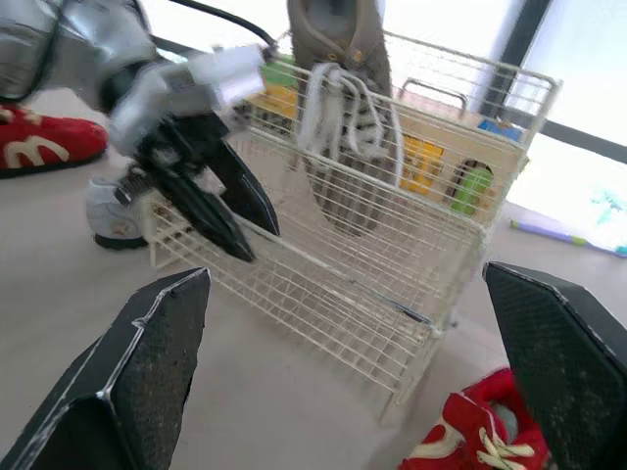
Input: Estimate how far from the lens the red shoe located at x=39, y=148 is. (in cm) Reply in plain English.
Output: In camera coordinates, the red shoe located at x=39, y=148 has a depth of 44.5 cm.
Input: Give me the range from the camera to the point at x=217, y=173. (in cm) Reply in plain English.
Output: Along the camera's viewing axis, the point at x=217, y=173 is 26.3 cm out.
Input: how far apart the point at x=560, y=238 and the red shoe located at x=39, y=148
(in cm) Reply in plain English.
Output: Measured point to point, the point at x=560, y=238 and the red shoe located at x=39, y=148 are 69.4 cm apart.
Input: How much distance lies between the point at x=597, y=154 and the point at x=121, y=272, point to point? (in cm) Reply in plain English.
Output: As the crow flies, the point at x=597, y=154 to the point at x=121, y=272 is 80.8 cm.
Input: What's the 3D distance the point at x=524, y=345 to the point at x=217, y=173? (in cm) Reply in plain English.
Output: The vector from the point at x=524, y=345 to the point at x=217, y=173 has a length of 22.2 cm.
